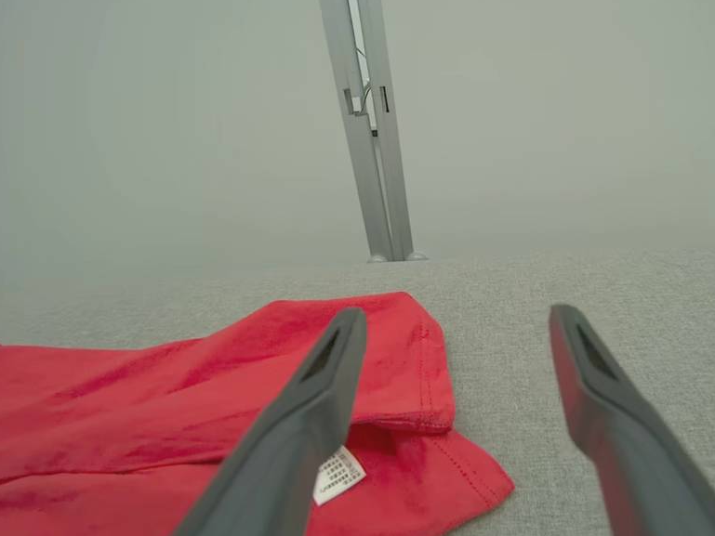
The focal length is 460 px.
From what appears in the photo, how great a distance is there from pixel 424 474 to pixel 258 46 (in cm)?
63.9

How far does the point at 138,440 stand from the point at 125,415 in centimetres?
2.1

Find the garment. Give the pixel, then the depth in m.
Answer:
(125, 415), 0.263 m

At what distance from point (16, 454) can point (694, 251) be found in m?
0.508

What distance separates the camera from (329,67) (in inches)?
26.22

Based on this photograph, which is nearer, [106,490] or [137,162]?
[106,490]

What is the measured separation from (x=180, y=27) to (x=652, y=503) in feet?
2.576

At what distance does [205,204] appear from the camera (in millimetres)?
810

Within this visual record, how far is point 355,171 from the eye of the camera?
0.726 metres

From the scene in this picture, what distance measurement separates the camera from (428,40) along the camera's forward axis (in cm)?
61.8

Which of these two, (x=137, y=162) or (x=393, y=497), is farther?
(x=137, y=162)

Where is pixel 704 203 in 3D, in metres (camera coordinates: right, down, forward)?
(0.515, -0.098, 0.611)

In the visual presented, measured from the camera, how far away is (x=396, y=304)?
1.016 feet

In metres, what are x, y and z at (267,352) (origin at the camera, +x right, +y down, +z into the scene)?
(-0.056, 0.055, 0.308)

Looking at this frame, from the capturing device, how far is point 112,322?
439 millimetres

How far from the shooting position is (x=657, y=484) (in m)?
0.058

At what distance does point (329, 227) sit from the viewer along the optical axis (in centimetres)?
77.6
